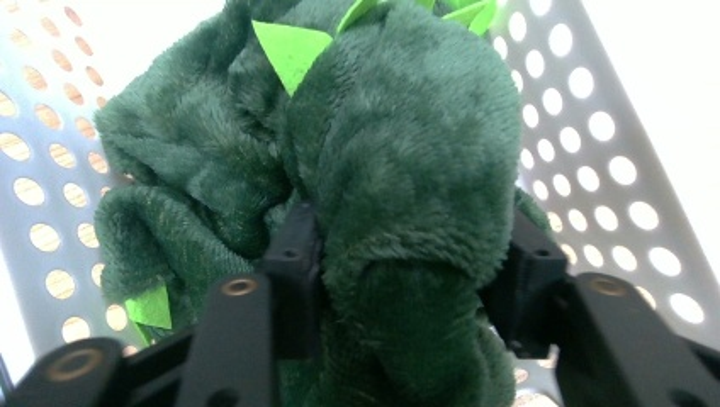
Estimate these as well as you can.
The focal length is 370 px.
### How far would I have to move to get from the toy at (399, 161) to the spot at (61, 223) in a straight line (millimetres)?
111 millimetres

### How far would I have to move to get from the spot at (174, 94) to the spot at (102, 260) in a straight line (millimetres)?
59 millimetres

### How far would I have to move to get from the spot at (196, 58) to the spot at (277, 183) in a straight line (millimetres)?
52 millimetres

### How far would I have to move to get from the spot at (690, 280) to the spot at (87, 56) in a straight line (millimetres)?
225 millimetres

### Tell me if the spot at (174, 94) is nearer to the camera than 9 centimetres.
No

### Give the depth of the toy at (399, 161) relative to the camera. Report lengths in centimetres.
5.6 centimetres

